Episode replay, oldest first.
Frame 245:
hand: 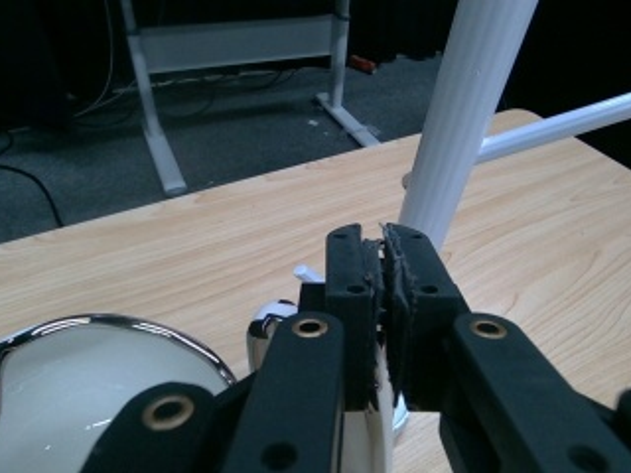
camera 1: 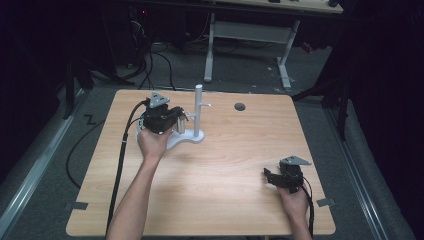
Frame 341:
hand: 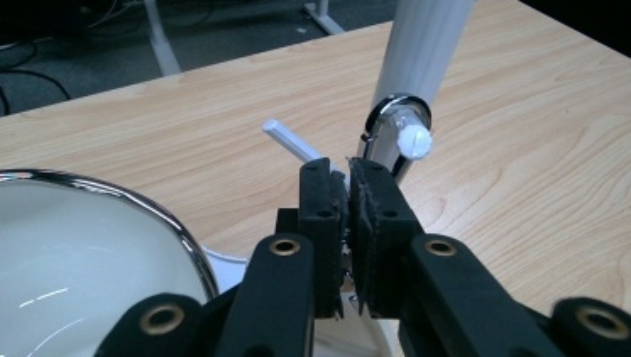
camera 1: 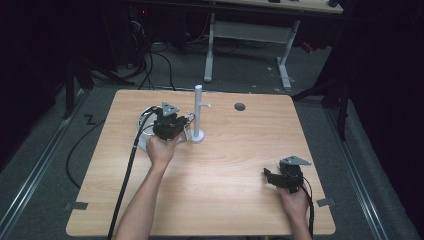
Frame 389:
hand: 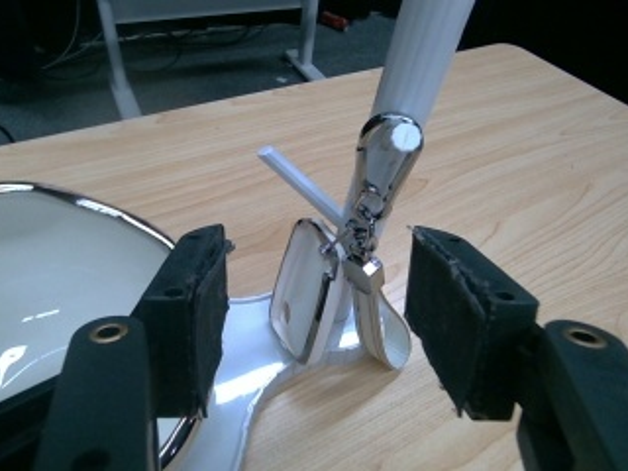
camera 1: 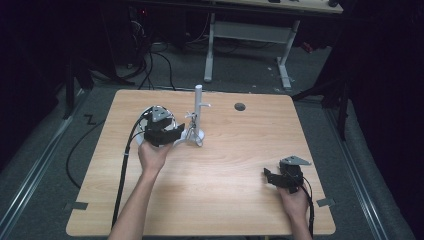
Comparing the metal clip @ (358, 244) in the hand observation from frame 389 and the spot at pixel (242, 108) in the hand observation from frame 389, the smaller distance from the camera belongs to the metal clip @ (358, 244) in the hand observation from frame 389.
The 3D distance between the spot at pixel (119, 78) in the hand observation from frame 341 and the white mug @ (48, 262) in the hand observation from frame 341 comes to 1.405 m.
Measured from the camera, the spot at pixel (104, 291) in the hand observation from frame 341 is 0.163 m away.
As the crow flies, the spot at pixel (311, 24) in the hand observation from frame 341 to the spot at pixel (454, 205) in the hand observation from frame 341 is 1.587 m.
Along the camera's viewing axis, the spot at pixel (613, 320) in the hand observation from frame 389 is 0.286 m out.
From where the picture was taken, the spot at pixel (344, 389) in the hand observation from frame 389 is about 0.230 m away.
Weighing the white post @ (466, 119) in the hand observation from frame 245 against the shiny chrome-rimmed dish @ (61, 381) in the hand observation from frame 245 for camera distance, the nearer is the white post.
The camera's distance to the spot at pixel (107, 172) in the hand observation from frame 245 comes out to 1.459 m.
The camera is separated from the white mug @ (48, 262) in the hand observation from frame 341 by 0.155 m.
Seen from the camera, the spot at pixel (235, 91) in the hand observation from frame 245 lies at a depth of 1.891 m.
